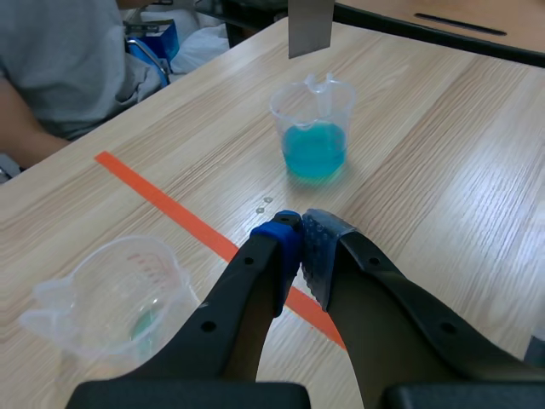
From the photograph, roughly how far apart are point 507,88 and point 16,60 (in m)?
0.823

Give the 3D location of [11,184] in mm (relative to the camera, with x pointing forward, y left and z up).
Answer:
(455, 363, 37)

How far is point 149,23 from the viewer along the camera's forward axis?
2.010 meters

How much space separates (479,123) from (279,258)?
0.460 meters

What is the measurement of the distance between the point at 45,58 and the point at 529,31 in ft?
2.931

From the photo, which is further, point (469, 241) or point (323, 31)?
point (469, 241)

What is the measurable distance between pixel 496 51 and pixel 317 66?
0.309 m

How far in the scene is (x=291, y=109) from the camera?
40.8 centimetres

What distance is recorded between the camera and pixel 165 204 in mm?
405

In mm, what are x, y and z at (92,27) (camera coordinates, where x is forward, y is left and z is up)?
(699, 386, 389)

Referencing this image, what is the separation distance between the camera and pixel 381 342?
0.081 metres

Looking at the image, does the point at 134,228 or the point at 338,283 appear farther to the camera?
the point at 134,228

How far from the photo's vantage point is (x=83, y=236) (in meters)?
0.385

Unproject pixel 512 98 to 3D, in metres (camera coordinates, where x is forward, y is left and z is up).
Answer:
(0.475, -0.341, 0.163)

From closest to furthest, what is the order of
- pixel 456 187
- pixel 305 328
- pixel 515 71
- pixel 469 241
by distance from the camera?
pixel 305 328, pixel 469 241, pixel 456 187, pixel 515 71

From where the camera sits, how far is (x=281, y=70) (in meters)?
0.583

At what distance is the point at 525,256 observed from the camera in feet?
1.047

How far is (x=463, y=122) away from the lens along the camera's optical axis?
0.451 m

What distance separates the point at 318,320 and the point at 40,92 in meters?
0.696

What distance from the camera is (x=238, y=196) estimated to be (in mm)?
403

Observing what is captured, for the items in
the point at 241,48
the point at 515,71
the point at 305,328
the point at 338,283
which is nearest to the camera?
the point at 338,283

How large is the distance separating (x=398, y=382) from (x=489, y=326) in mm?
266
